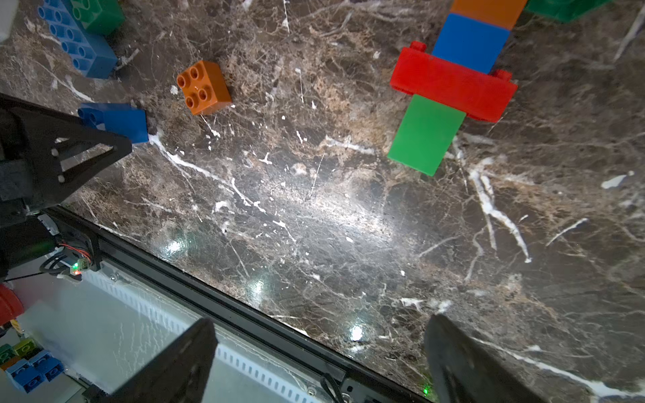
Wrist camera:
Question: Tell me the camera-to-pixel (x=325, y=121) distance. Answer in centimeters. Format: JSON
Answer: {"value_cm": 18.8}

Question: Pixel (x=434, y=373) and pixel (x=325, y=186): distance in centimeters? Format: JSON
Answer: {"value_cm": 14.7}

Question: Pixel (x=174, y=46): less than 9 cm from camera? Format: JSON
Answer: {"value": false}

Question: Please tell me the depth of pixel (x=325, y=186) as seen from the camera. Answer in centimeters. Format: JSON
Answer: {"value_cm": 20.7}

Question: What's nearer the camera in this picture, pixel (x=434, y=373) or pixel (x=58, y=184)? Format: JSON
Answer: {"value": "pixel (x=434, y=373)"}

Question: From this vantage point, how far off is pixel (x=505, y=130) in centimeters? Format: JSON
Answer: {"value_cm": 15.3}

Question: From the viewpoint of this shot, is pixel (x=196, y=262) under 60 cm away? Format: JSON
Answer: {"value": true}

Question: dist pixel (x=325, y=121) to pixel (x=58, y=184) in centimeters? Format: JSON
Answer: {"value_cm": 22.3}

